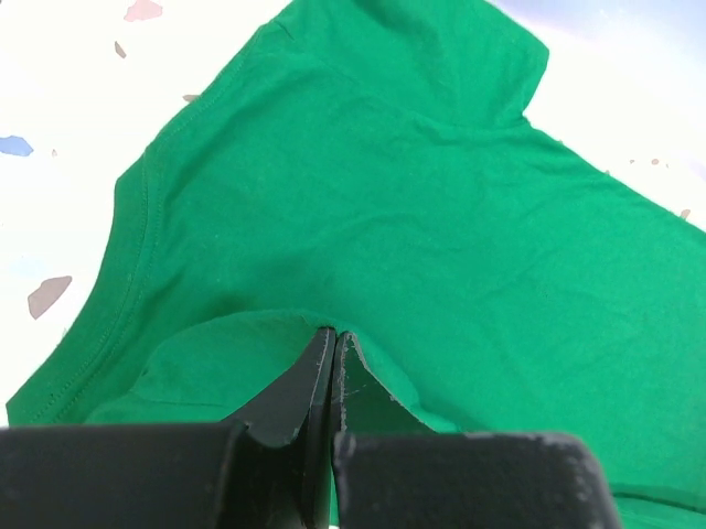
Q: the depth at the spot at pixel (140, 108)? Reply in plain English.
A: Depth: 24 cm.
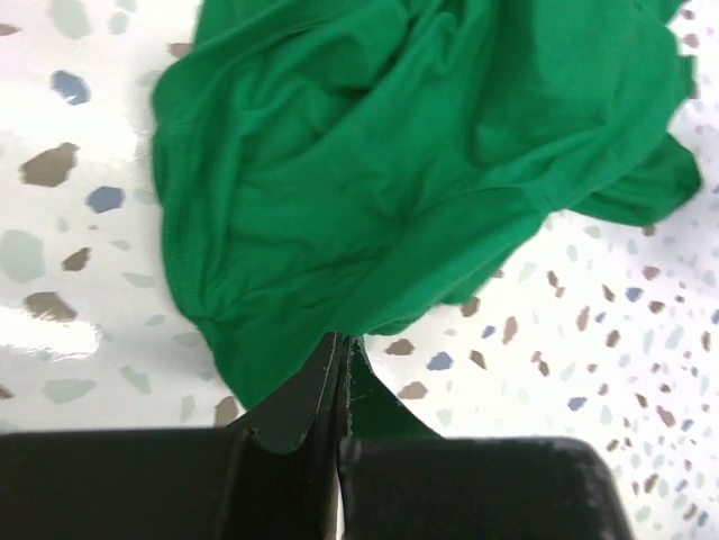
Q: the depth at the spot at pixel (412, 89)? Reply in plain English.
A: Depth: 26 cm.
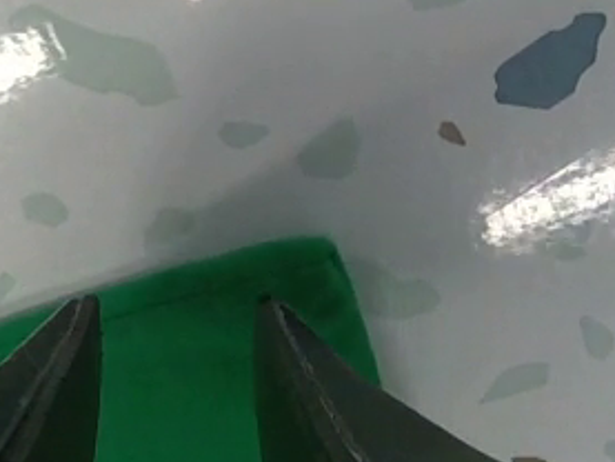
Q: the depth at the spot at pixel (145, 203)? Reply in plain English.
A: Depth: 16 cm.
